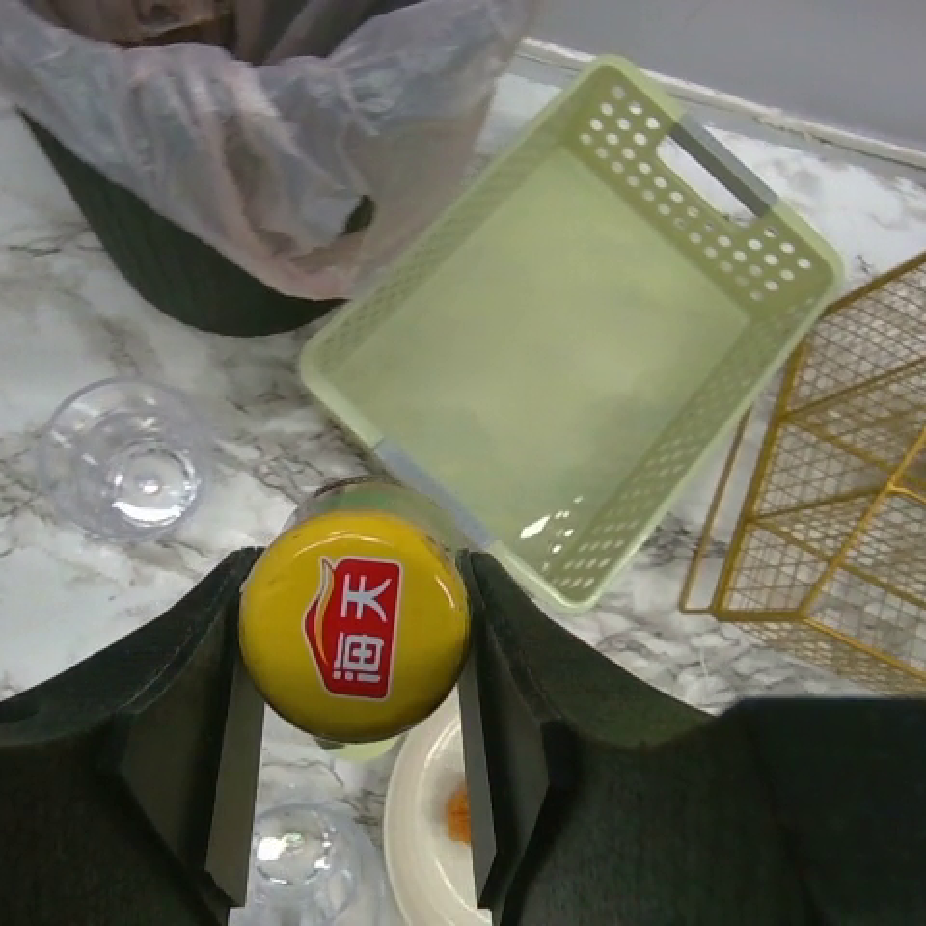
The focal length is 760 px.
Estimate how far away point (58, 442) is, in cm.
45.0
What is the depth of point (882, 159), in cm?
60.2
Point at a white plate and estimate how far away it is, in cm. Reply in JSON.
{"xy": [429, 867], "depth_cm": 44.6}
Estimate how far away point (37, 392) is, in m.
0.458
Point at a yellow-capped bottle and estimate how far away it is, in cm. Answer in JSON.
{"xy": [352, 612], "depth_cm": 10.7}
